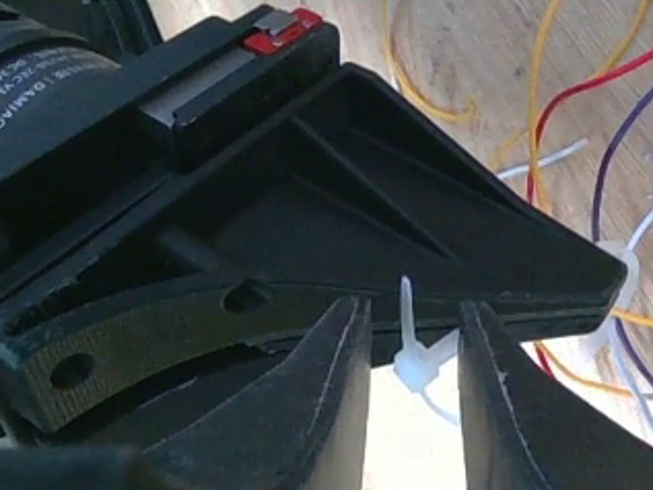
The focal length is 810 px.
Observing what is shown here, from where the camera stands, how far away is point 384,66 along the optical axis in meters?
0.295

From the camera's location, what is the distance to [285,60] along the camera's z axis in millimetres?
175

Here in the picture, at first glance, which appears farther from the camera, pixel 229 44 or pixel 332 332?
pixel 229 44

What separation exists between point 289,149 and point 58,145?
0.049 m

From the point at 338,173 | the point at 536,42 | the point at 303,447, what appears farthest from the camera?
the point at 536,42

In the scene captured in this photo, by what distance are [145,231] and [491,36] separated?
14.7cm

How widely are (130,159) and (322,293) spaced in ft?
0.150

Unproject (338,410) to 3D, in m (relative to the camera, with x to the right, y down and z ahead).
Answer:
(0.002, 0.021, 0.106)

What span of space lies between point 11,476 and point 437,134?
0.513 ft

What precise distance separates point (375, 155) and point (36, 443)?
3.64 inches

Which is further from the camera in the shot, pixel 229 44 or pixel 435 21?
pixel 435 21

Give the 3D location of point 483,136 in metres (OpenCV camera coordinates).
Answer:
(0.051, -0.035, 0.260)

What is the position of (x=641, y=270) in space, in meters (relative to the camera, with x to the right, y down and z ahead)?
(0.087, 0.007, 0.216)

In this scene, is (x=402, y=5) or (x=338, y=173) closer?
(x=338, y=173)

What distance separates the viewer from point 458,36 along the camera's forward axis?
0.875 feet

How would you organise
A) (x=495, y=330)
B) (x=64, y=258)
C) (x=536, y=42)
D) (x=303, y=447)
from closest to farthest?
(x=303, y=447)
(x=495, y=330)
(x=64, y=258)
(x=536, y=42)

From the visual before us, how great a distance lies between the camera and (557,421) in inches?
3.39

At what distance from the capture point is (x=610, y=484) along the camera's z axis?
0.067 metres

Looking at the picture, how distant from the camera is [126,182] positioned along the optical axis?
0.164m

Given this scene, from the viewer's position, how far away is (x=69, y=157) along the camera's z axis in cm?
15.2

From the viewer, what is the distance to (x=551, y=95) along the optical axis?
0.781 feet

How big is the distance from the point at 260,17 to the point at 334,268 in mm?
61

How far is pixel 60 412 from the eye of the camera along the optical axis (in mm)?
150
